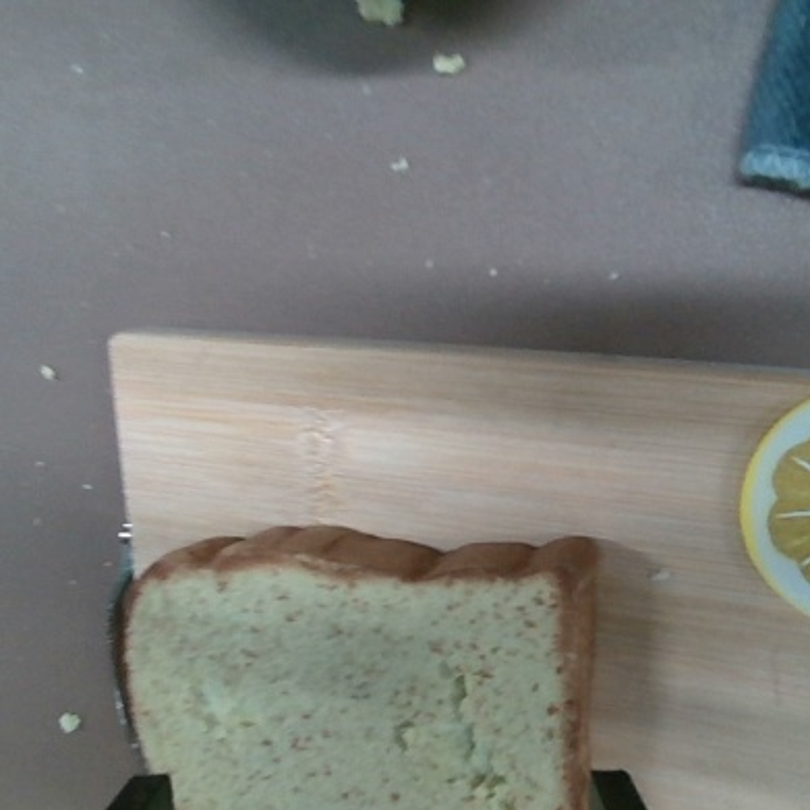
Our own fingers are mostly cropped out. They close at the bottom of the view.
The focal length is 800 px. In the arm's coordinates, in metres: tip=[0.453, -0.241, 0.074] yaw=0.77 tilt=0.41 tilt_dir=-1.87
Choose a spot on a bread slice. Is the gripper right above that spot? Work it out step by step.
Bread slice: pixel (359, 705)
Going straight down, the gripper lands at: (458, 676)
Offset right in the picture ≈ -0.029 m
Offset up in the picture ≈ -0.014 m
Picture right, in the arm's axes = (cos(yaw), sin(yaw)) = (cos(0.77), sin(0.77)) = (0.718, 0.696)
Picture up, in the arm's axes = (-sin(yaw), cos(yaw)) = (-0.696, 0.718)
Move = offset right × picture right + offset up × picture up = -0.029 × (0.718, 0.696) + (-0.014) × (-0.696, 0.718) = (-0.011, -0.030) m
Goal = tip + move = (0.453, -0.241) + (-0.011, -0.030) = (0.442, -0.271) m
Length of the move = √((-0.011)² + (-0.030)²) = 0.032 m
Lined up (within 0.02 m)? 0.032 ≥ 0.02, so no
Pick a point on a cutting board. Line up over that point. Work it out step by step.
Cutting board: pixel (806, 755)
Going straight down, the gripper lands at: (458, 676)
Offset right in the picture ≈ 0.086 m
Offset up in the picture ≈ -0.015 m
Picture right, in the arm's axes = (cos(yaw), sin(yaw)) = (cos(0.77), sin(0.77)) = (0.718, 0.696)
Picture up, in the arm's axes = (-sin(yaw), cos(yaw)) = (-0.696, 0.718)
Move = offset right × picture right + offset up × picture up = 0.086 × (0.718, 0.696) + (-0.015) × (-0.696, 0.718) = (0.072, 0.049) m
Goal = tip + move = (0.453, -0.241) + (0.072, 0.049) = (0.525, -0.192) m
Length of the move = √(0.072² + 0.049²) = 0.087 m
Lined up already (within 0.02 m)? 0.087 ≥ 0.02, so no
